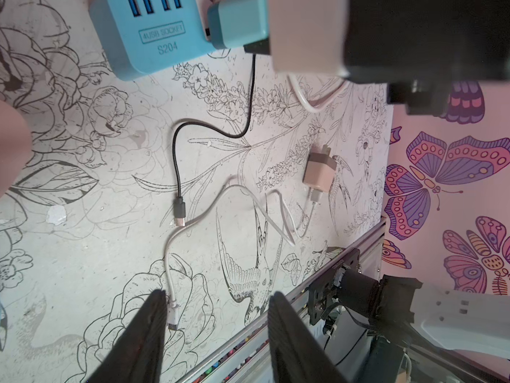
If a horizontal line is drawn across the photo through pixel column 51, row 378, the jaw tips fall above it.
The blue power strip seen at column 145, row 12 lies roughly 152mm from the fingertips.
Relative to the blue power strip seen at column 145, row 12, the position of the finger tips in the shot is lower.
